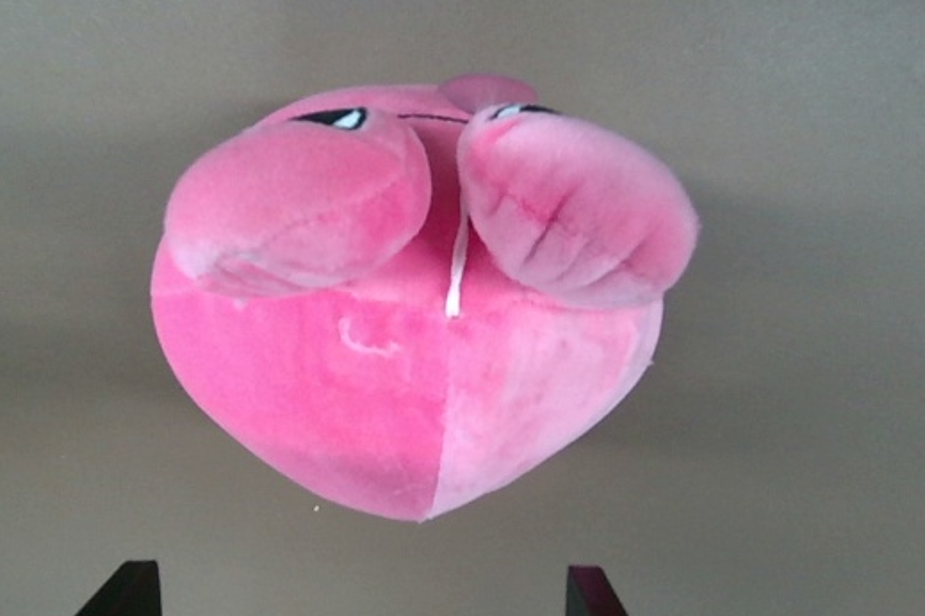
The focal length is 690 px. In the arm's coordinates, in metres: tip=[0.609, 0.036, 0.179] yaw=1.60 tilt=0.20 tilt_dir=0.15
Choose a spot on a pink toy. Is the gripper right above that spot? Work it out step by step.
Pink toy: pixel (409, 283)
Where the gripper would land: (374, 480)
Gap right in the image ≈ 0.011 m
Gap up in the image ≈ 0.066 m
Image right, in the arm's axes = (cos(yaw), sin(yaw)) = (cos(1.60), sin(1.60)) = (-0.029, 1.000)
Image up, in the arm's axes = (-sin(yaw), cos(yaw)) = (-1.000, -0.029)
Move = gap right × image right + gap up × image up = 0.011 × (-0.029, 1.000) + 0.066 × (-1.000, -0.029) = (-0.066, 0.009) m
Goal = tip + move = (0.609, 0.036) + (-0.066, 0.009) = (0.543, 0.045) m
Distance to move = √((-0.066)² + 0.009²) = 0.067 m
Lined up (within 0.02 m)? 0.067 ≥ 0.02, so no
